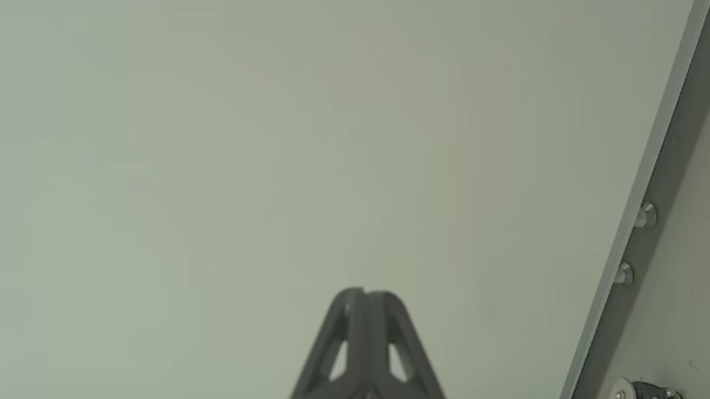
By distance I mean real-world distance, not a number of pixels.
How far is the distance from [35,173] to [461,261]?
0.525 m

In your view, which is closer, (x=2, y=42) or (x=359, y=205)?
(x=2, y=42)

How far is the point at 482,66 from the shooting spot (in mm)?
639

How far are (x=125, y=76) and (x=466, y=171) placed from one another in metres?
0.395

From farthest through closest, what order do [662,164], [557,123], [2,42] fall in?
1. [662,164]
2. [557,123]
3. [2,42]

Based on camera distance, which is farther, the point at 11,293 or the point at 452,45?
the point at 11,293

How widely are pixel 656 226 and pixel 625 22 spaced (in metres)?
0.310

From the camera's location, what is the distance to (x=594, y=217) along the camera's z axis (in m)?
0.741

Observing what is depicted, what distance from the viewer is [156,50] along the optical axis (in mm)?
603

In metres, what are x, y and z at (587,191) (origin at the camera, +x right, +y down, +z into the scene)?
(0.290, -0.009, 0.723)

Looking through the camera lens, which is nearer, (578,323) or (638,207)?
(638,207)

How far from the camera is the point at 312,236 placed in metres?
0.724

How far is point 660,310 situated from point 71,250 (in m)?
0.775

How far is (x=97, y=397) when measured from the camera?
799 mm

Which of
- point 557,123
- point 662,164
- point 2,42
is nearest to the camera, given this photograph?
point 2,42

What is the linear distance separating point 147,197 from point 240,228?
0.113 meters

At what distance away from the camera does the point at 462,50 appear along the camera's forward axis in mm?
631

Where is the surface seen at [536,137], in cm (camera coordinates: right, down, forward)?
(21.2, -7.1, 68.4)

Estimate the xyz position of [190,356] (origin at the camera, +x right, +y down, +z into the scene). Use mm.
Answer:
(-231, 220, 783)

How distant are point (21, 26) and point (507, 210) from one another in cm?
57.2

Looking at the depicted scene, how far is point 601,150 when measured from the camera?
69.7 centimetres

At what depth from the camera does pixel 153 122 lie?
0.634 meters

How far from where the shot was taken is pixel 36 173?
2.093 ft
